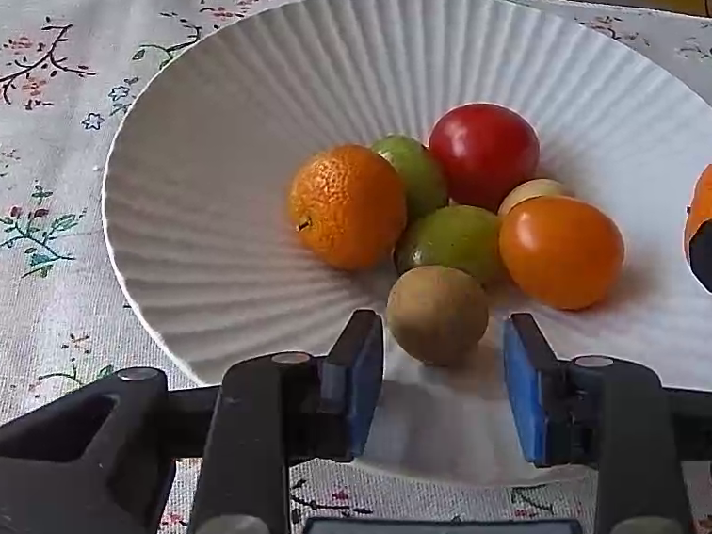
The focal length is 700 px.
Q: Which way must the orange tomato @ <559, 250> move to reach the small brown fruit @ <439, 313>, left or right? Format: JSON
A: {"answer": "left"}
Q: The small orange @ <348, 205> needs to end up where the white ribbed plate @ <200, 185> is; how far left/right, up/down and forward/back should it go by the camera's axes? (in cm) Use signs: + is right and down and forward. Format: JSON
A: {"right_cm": -4.7, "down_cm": -0.5, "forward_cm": 0.9}
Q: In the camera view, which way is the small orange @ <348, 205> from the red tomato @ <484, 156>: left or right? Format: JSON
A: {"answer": "left"}
